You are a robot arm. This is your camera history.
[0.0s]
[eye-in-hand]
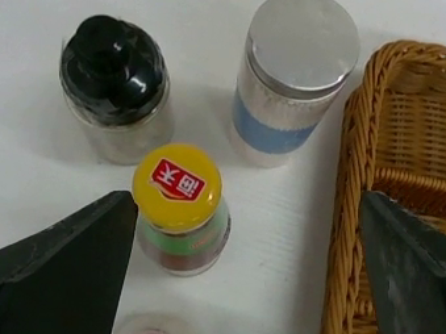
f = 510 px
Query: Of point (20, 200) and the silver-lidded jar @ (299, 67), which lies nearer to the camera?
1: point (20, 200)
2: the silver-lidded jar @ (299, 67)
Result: 2
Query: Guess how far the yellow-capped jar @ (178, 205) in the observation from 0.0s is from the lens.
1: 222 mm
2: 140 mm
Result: 1
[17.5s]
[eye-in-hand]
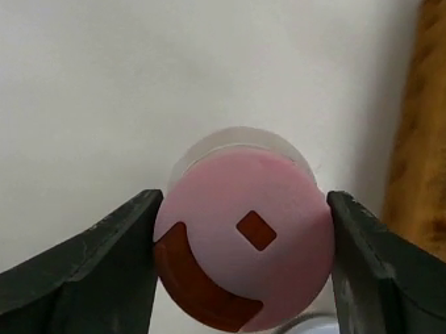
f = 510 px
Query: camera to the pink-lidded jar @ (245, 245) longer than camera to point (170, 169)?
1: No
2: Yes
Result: 1
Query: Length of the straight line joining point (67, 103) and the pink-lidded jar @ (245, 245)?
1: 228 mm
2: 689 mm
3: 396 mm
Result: 1
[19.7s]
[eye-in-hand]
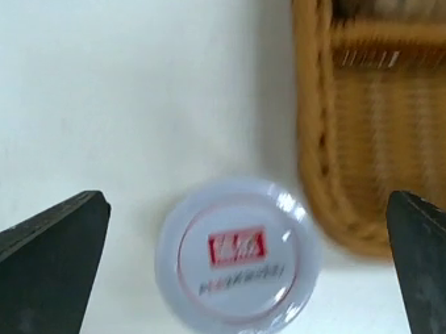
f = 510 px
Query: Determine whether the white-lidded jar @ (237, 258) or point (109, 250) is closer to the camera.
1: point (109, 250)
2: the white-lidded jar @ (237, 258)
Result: 2
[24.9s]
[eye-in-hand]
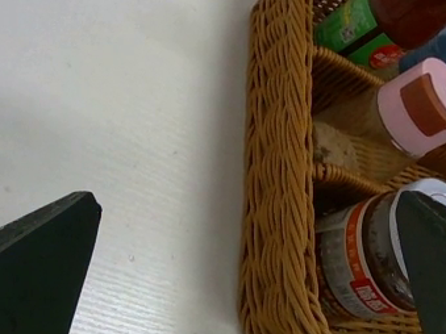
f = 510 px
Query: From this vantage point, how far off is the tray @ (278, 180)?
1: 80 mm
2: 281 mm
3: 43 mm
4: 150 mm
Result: 2
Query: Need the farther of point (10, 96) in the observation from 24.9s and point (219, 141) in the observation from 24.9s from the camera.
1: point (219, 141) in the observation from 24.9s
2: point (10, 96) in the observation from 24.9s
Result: 1
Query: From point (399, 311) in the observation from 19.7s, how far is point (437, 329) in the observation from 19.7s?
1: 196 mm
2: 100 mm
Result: 1
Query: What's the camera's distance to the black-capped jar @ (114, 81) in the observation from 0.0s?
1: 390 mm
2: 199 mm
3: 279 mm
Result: 3
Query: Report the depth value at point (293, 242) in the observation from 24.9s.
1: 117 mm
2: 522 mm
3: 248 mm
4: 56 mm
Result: 3
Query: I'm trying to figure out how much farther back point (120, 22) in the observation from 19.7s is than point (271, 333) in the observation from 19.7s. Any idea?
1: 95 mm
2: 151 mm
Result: 1
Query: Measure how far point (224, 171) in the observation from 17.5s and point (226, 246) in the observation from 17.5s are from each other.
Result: 18 mm
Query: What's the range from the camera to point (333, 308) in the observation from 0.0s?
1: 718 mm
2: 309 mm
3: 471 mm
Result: 2
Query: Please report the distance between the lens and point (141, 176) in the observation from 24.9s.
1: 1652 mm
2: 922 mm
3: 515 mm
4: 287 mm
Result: 4
